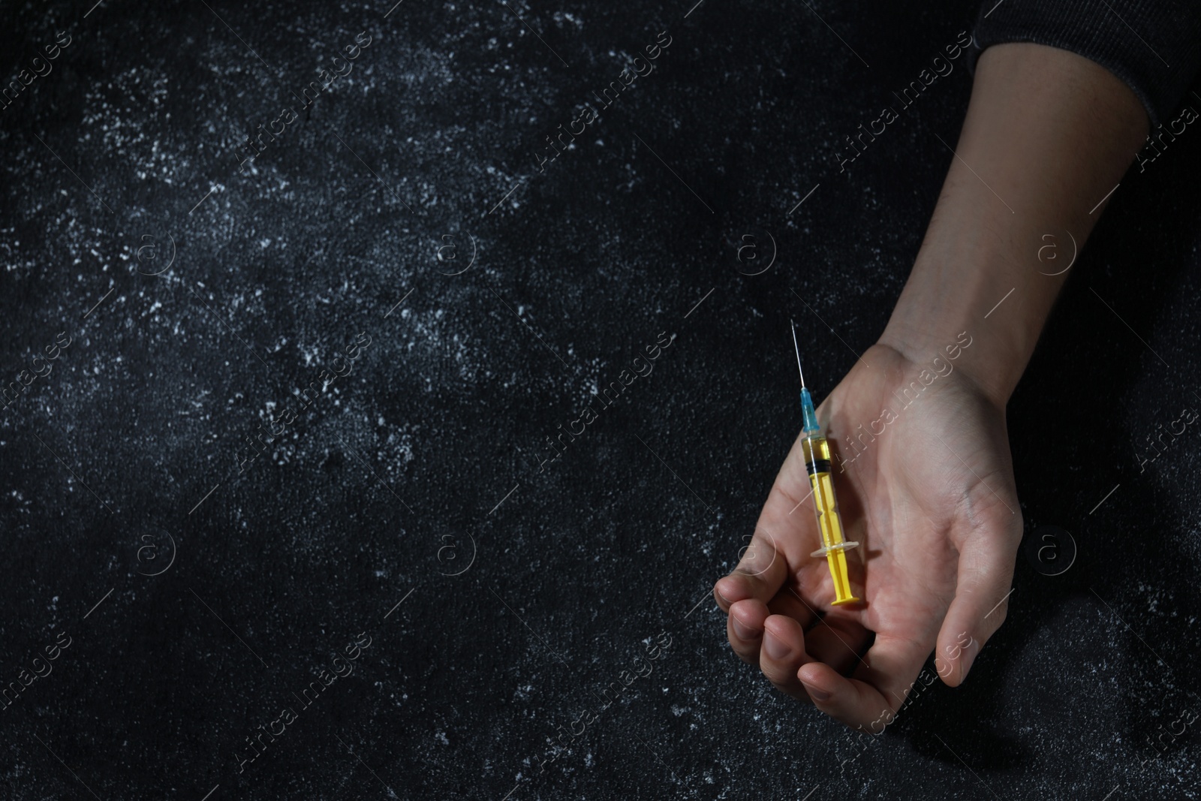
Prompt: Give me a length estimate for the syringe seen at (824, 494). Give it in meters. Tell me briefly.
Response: The length of the syringe seen at (824, 494) is about 0.120m.

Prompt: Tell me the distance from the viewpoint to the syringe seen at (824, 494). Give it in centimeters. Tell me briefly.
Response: Measured from the camera, the syringe seen at (824, 494) is 44.9cm away.

